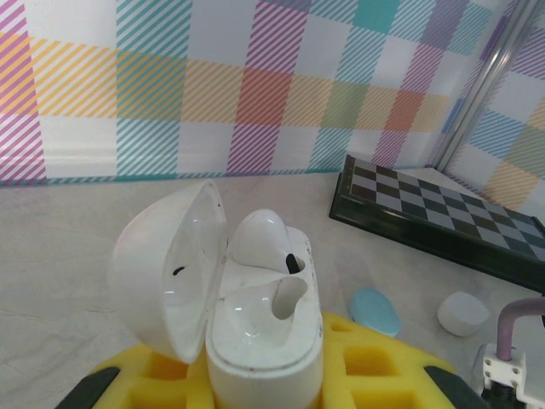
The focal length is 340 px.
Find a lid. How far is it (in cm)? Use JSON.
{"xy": [169, 251], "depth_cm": 5.3}
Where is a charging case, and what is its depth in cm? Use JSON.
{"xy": [182, 294], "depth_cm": 5.8}
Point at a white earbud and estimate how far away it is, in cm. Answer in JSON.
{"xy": [260, 244], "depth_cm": 7.2}
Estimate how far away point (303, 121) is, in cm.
59.9
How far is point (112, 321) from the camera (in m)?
0.284
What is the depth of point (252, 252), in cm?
7.3
